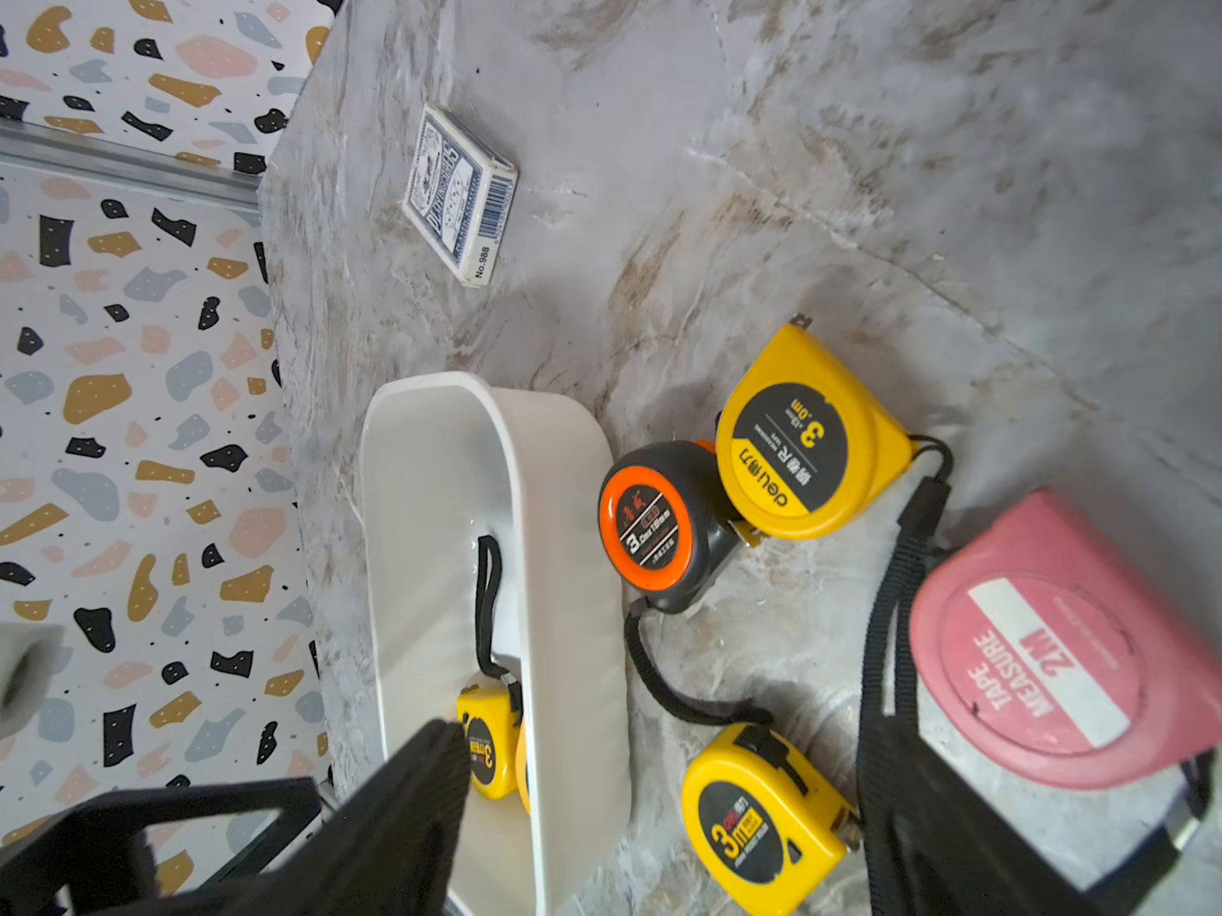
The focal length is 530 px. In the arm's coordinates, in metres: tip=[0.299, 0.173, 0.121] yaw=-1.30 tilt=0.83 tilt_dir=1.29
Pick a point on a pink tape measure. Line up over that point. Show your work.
Pink tape measure: pixel (1064, 667)
Going straight down, the gripper lands at: (877, 602)
Error right in the picture ≈ 0.048 m
Error up in the picture ≈ -0.001 m
Picture right, in the arm's axes = (cos(yaw), sin(yaw)) = (cos(-1.30), sin(-1.30)) = (0.267, -0.964)
Picture up, in the arm's axes = (-sin(yaw), cos(yaw)) = (0.964, 0.267)
Move = error right × picture right + error up × picture up = 0.048 × (0.267, -0.964) + (-0.001) × (0.964, 0.267) = (0.012, -0.047) m
Target = tip + move = (0.299, 0.173) + (0.012, -0.047) = (0.311, 0.126) m
Length of the move = √(0.012² + (-0.047)²) = 0.049 m
Lined up already (within 0.02 m)? 0.049 ≥ 0.02, so no
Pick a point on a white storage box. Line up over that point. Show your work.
White storage box: pixel (476, 459)
Going straight down, the gripper lands at: (877, 602)
Error right in the picture ≈ -0.256 m
Error up in the picture ≈ 0.024 m
Picture right, in the arm's axes = (cos(yaw), sin(yaw)) = (cos(-1.30), sin(-1.30)) = (0.267, -0.964)
Picture up, in the arm's axes = (-sin(yaw), cos(yaw)) = (0.964, 0.267)
Move = error right × picture right + error up × picture up = -0.256 × (0.267, -0.964) + 0.024 × (0.964, 0.267) = (-0.045, 0.253) m
Target = tip + move = (0.299, 0.173) + (-0.045, 0.253) = (0.254, 0.426) m
Length of the move = √((-0.045)² + 0.253²) = 0.257 m
Lined up already (within 0.02 m)? 0.257 ≥ 0.02, so no
